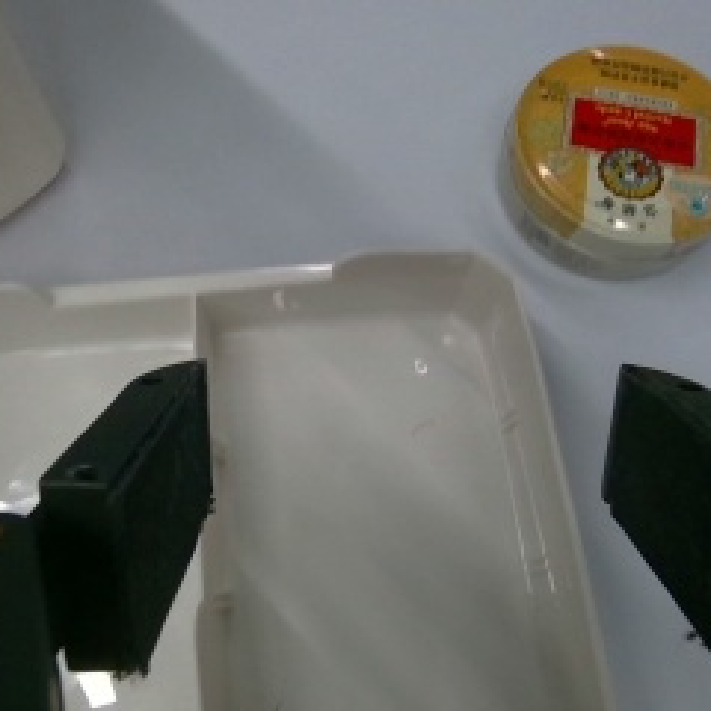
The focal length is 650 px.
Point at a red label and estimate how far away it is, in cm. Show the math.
Location: (635, 131)
Edge pixels: (572, 120), (694, 143)
Size in pixels = √((694 − 572)² + (143 − 120)²) = 124 px
Real size ≈ 3.5 cm
Depth = focal length × real size / size in pixels = 650 × 3.5 / 124 = 18.3 cm
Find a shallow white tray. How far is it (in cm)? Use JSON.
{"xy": [356, 490], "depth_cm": 17.5}
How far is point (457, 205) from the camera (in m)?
0.20
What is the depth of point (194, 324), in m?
0.18
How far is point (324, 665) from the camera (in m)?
0.16
